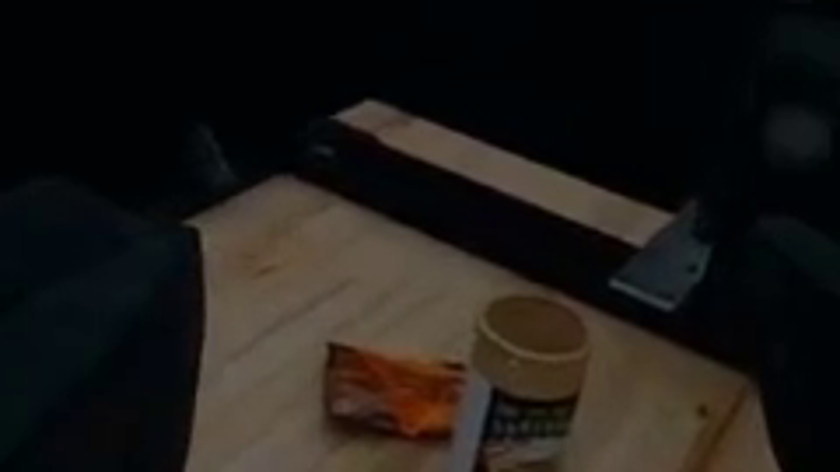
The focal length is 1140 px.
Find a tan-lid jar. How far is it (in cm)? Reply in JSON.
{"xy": [523, 407], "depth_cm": 54.8}
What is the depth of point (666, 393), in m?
0.71
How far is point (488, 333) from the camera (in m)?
0.55
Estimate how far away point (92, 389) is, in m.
0.08
